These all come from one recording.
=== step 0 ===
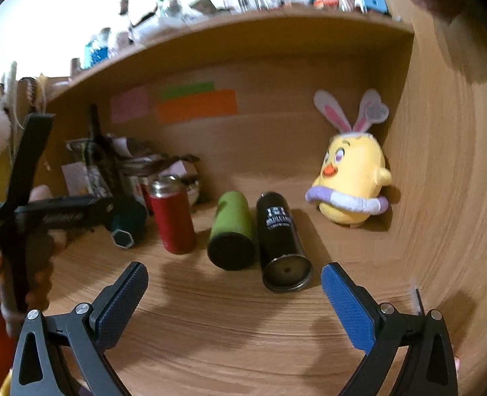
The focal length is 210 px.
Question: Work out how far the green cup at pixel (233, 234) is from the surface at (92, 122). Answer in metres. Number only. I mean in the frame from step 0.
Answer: 0.387

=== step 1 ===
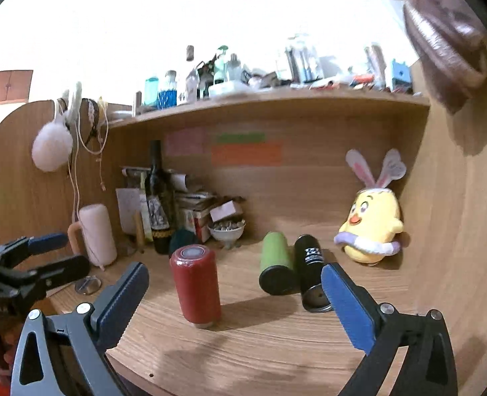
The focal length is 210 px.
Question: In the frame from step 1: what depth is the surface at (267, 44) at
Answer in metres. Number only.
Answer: 0.493

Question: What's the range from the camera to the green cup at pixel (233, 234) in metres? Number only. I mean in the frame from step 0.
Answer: 0.269

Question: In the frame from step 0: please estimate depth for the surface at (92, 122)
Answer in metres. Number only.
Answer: 0.337

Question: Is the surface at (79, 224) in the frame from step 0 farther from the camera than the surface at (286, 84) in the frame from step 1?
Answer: No.

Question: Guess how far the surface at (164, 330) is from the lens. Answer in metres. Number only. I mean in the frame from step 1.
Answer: 0.256

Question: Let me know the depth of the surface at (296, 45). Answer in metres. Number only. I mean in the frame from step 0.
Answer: 0.299

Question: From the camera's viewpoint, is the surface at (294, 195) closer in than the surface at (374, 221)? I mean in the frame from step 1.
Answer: No.

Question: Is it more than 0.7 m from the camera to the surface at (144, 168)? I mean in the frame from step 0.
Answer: No.

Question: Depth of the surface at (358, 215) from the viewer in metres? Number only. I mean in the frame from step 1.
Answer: 0.416

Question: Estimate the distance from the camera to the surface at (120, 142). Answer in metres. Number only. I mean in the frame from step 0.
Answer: 0.400

